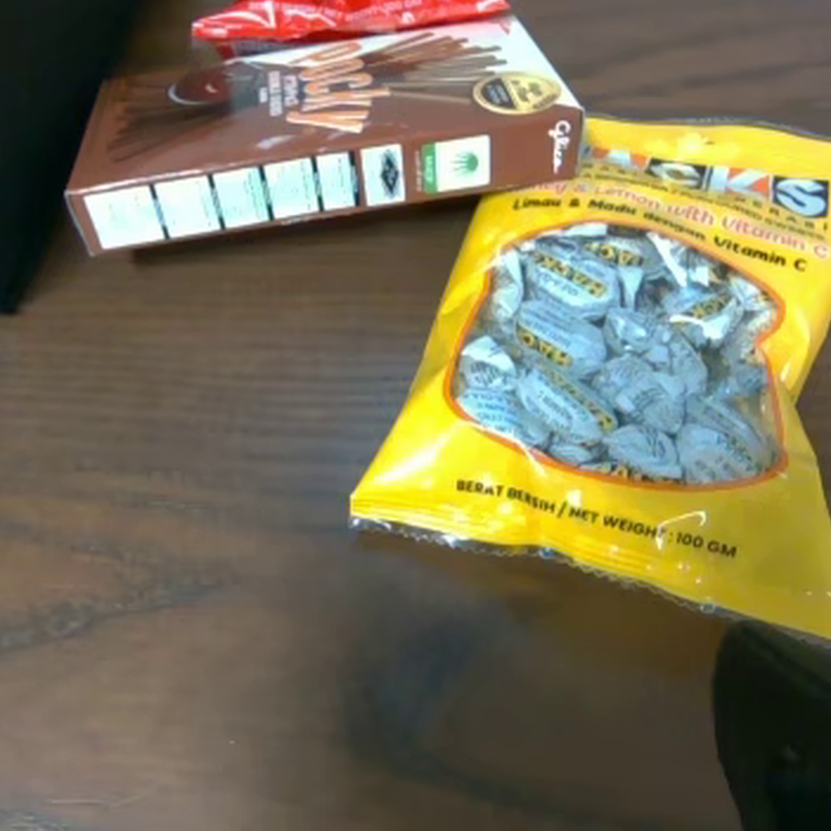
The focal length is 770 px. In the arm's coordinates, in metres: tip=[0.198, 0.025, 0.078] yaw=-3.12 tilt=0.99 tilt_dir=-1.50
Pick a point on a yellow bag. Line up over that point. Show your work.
Yellow bag: at (597, 443)
Where the gripper would land: (358, 771)
Gap right in the picture ≈ 0.057 m
Gap up in the picture ≈ 0.066 m
Picture right, in the arm's axes = (cos(yaw), sin(yaw)) = (cos(-3.12), sin(-3.12)) = (-1.000, -0.022)
Picture up, in the arm's axes = (-sin(yaw), cos(yaw)) = (0.022, -1.000)
Move = gap right × picture right + gap up × picture up = 0.057 × (-1.000, -0.022) + 0.066 × (0.022, -1.000) = (-0.056, -0.067) m
Target = tip + move = (0.198, 0.025) + (-0.056, -0.067) = (0.142, -0.042) m
Distance to move = √((-0.056)² + (-0.067)²) = 0.087 m
Lined up before the move (within 0.02 m)? 0.087 ≥ 0.02, so no
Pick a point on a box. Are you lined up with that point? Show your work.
Box: at (344, 129)
Where the gripper would land: (358, 771)
Gap right in the picture ≈ 0.000 m
Gap up in the picture ≈ 0.161 m
Picture right, in the arm's axes = (cos(yaw), sin(yaw)) = (cos(-3.12), sin(-3.12)) = (-1.000, -0.022)
Picture up, in the arm's axes = (-sin(yaw), cos(yaw)) = (0.022, -1.000)
Move = gap right × picture right + gap up × picture up = 0.000 × (-1.000, -0.022) + 0.161 × (0.022, -1.000) = (0.004, -0.161) m
Target = tip + move = (0.198, 0.025) + (0.004, -0.161) = (0.202, -0.136) m
Distance to move = √(0.004² + (-0.161)²) = 0.161 m
Lined up (within 0.02 m)? 0.161 ≥ 0.02, so no
